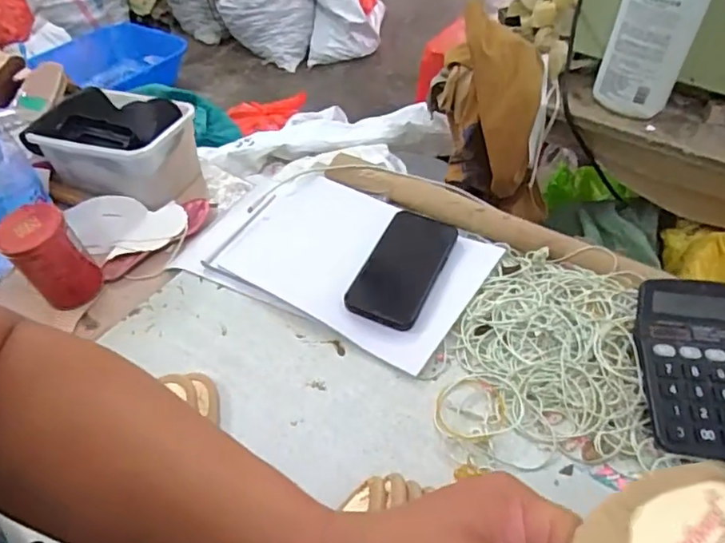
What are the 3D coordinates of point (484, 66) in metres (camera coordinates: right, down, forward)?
(0.202, -0.339, 0.921)

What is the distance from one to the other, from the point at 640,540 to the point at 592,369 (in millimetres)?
266

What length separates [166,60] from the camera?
2.507 meters

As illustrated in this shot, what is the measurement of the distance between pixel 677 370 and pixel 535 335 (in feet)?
0.378

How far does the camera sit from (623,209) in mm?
1041

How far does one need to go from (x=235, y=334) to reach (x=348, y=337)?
11.4cm

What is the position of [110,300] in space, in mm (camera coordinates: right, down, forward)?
(-285, 33, 631)

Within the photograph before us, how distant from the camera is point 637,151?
0.898 metres

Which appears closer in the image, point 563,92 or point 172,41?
point 563,92

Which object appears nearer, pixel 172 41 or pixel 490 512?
pixel 490 512

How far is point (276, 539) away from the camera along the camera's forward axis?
0.228 m

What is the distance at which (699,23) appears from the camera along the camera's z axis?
772 mm

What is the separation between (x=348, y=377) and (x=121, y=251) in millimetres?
331

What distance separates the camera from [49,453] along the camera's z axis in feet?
0.868

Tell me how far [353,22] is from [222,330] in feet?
7.613

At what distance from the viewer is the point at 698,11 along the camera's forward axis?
759mm

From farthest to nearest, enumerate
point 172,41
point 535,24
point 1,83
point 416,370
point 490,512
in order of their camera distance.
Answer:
1. point 172,41
2. point 535,24
3. point 1,83
4. point 416,370
5. point 490,512

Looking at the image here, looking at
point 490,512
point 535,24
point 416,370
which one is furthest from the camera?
point 535,24

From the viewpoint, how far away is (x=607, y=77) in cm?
88.7

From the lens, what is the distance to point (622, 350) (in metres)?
0.484

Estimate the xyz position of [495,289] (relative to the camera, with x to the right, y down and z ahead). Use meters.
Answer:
(0.133, 0.018, 0.557)

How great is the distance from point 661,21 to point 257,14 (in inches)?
82.69

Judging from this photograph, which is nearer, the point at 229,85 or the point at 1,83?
the point at 1,83
